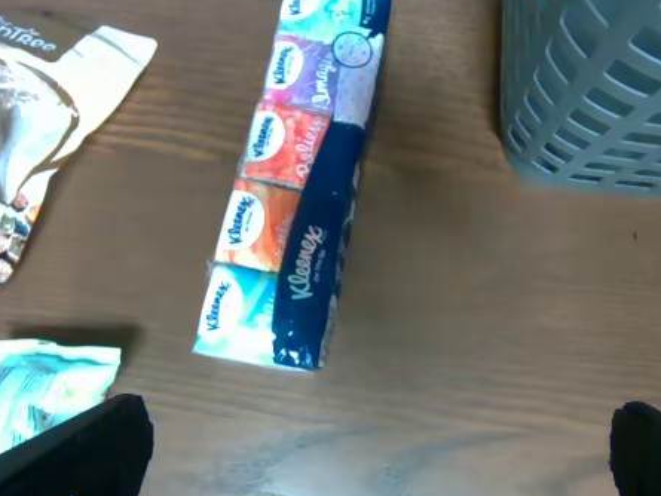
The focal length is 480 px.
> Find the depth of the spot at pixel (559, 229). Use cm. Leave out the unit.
34.7
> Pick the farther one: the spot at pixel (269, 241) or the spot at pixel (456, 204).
spot at pixel (456, 204)
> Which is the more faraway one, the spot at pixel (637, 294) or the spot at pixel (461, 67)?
spot at pixel (461, 67)
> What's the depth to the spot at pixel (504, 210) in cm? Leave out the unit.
35.2
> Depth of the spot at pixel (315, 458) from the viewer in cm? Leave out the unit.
31.7
